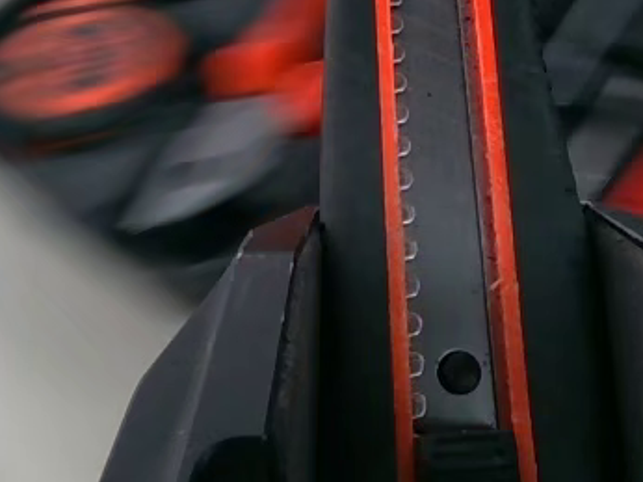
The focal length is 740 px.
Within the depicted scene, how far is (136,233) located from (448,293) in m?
0.136

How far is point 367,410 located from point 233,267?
2.1 centimetres

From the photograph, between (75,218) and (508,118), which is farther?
(75,218)

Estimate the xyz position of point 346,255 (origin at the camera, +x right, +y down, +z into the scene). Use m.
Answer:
(0.003, 0.002, 0.088)

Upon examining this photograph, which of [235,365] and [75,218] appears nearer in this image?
[235,365]

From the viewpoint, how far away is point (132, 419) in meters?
0.065

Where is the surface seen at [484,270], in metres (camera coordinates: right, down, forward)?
(0.019, 0.003, 0.085)

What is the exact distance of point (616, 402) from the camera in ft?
0.256

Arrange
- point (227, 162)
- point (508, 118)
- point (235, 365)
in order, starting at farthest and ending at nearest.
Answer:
point (227, 162) → point (508, 118) → point (235, 365)

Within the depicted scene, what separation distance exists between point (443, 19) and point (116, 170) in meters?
0.133

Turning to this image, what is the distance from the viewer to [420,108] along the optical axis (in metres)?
0.095

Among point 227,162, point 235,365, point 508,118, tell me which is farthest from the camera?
point 227,162

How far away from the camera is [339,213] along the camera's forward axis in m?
0.091

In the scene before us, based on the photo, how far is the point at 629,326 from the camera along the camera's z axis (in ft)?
0.247

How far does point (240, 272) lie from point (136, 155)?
0.144 metres

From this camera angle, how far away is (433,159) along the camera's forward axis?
9.2 centimetres

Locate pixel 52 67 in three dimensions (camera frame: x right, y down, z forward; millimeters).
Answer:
(-85, -55, 238)

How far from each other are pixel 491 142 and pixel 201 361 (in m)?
0.046

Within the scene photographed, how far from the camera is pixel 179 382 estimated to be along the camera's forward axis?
6.7cm

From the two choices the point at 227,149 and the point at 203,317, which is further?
the point at 227,149

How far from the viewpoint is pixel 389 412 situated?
0.080 meters

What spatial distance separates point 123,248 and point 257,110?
5.5cm

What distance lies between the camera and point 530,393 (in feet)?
0.257
